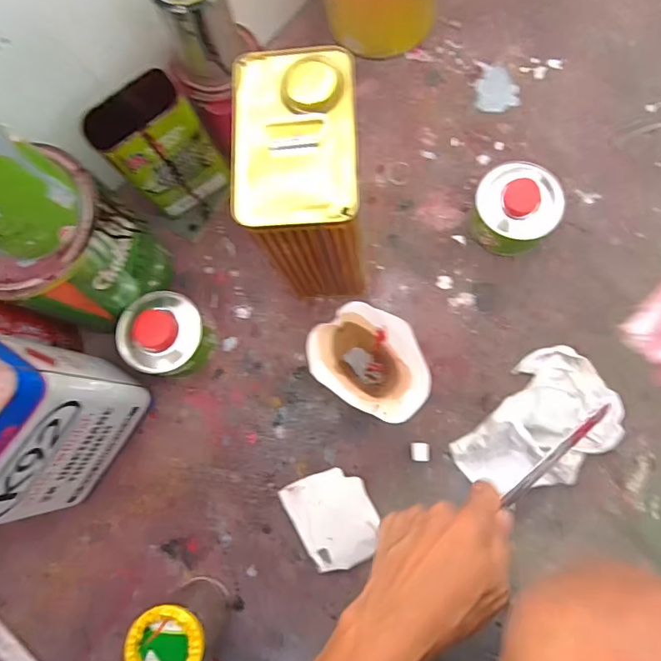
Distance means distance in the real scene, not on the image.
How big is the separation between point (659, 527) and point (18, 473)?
0.674 m

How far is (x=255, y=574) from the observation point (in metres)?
0.595

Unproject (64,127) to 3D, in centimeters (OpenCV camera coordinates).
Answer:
(-31.2, -23.9, 58.3)

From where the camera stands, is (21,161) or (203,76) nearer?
(21,161)

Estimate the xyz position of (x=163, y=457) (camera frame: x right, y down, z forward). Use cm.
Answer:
(-21.0, 16.0, 63.1)

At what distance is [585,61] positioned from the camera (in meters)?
0.685

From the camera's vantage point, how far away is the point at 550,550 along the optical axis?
1.827 feet

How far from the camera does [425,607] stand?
0.311 m

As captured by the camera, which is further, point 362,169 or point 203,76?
point 362,169

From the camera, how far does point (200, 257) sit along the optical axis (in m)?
0.684

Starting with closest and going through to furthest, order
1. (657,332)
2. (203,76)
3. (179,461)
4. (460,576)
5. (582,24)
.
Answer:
(460,576)
(657,332)
(203,76)
(179,461)
(582,24)

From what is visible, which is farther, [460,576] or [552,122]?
[552,122]

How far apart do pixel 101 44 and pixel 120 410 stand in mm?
418

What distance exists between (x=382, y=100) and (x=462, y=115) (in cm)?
11.8

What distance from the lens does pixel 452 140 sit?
0.679 metres

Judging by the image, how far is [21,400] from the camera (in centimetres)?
41.4

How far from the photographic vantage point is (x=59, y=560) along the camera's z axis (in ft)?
2.071

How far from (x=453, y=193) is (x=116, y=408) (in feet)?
1.662

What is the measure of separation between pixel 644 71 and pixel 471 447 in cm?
59.1

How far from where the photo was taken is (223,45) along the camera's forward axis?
0.545m

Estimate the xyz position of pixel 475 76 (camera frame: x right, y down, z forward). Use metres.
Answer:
(0.212, -0.371, 0.693)

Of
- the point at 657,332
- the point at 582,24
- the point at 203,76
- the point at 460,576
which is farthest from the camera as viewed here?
the point at 582,24

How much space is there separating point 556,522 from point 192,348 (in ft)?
1.566
